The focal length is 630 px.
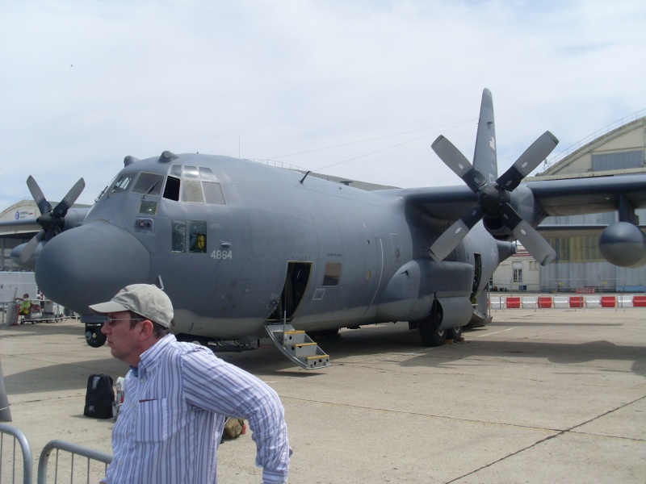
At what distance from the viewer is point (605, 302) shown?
36719 mm

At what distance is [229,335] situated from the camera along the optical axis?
11.4 meters

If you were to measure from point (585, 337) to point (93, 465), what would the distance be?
1591 cm

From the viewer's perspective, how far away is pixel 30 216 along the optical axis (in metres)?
57.4

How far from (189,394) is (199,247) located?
797 cm

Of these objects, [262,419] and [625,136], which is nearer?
[262,419]

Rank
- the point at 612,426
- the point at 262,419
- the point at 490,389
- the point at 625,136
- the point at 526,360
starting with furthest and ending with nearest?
the point at 625,136
the point at 526,360
the point at 490,389
the point at 612,426
the point at 262,419

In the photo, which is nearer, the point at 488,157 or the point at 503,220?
the point at 503,220

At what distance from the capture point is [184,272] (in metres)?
10.2

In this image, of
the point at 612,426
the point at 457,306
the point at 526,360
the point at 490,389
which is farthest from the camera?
the point at 457,306

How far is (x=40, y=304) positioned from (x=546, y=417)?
85.3 feet

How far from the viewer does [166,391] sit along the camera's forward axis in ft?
8.71

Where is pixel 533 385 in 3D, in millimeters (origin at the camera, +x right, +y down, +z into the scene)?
(3470, 2364, 10391)

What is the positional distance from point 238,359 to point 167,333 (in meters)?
11.1

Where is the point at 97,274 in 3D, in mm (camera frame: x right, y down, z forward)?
(-3314, 480, 9250)

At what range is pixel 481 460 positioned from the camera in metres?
6.13

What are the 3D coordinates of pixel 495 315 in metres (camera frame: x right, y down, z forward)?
(8.23, 3.53, 30.08)

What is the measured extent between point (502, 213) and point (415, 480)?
1024 cm

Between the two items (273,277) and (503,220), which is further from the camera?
(503,220)

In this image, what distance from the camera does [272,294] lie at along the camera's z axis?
11586 mm

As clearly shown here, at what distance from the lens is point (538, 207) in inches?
664

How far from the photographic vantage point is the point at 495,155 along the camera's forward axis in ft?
63.1

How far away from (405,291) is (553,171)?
47731mm
